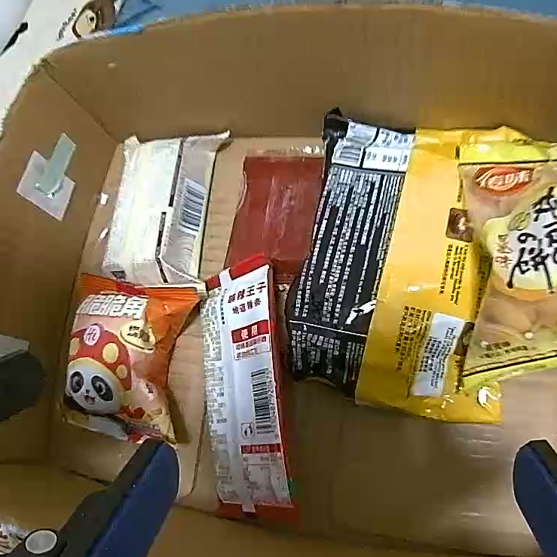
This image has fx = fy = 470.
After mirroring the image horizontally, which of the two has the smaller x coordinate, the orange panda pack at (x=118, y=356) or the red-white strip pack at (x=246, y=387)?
the red-white strip pack

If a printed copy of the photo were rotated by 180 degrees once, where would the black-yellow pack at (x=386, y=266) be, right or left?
left

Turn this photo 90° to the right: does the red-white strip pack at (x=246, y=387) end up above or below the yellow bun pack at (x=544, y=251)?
above

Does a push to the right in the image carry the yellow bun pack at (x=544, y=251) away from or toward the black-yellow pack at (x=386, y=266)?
away from

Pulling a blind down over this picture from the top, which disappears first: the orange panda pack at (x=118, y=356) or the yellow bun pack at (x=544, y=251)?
the yellow bun pack

